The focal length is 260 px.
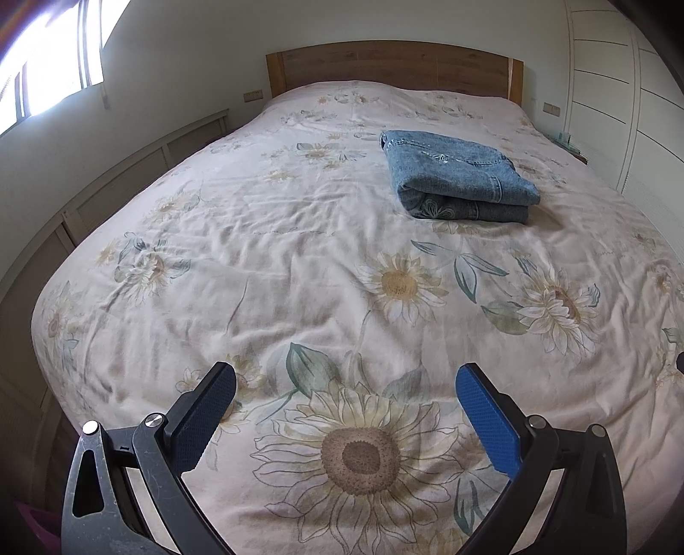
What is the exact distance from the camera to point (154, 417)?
0.212ft

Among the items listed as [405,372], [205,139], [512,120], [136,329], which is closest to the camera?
[405,372]

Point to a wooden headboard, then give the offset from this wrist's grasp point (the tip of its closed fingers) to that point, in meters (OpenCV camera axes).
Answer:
[389,64], offset (0.311, -1.552, 1.157)

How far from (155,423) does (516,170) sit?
752mm

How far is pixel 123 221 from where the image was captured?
1.560 ft

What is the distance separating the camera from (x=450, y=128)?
81.0 cm

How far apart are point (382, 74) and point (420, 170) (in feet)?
5.410

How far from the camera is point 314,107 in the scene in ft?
3.618

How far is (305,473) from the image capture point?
146mm

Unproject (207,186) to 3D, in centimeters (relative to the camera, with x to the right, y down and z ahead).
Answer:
(-31.6, -23.4, 52.0)

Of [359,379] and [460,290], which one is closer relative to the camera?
[359,379]

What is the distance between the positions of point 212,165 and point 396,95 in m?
1.038

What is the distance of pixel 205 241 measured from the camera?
0.363m

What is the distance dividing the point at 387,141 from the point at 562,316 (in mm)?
438

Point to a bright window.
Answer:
(46, 64)

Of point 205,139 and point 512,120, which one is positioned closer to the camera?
point 512,120

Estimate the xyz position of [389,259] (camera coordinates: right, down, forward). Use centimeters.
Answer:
(5.3, -3.2, 29.9)

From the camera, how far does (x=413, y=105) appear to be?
3.500 ft

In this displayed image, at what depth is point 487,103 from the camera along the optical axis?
111.4 cm
